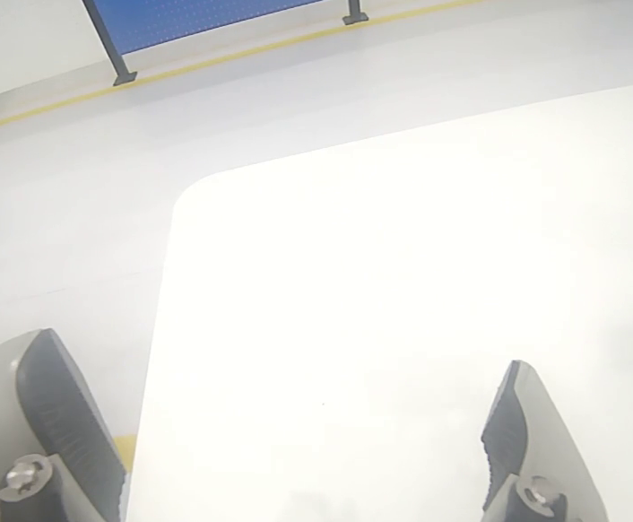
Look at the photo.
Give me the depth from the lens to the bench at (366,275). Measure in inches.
13.6 in
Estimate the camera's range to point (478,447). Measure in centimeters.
23.1 cm
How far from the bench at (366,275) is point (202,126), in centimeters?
224.4 cm
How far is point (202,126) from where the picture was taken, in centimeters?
237.5 cm
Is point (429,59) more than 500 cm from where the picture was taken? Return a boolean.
false
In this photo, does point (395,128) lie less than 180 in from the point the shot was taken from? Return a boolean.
true
